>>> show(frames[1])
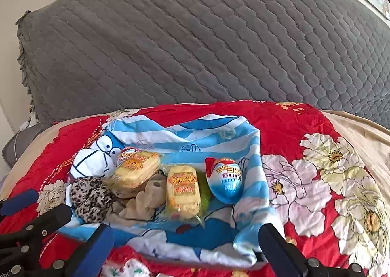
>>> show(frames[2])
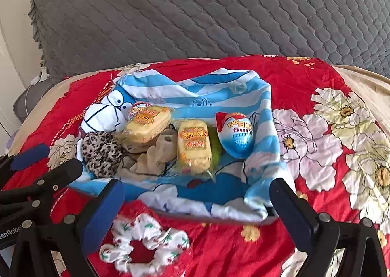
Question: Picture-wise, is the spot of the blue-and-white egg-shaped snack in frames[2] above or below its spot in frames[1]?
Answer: Above.

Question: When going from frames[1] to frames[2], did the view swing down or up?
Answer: Down.

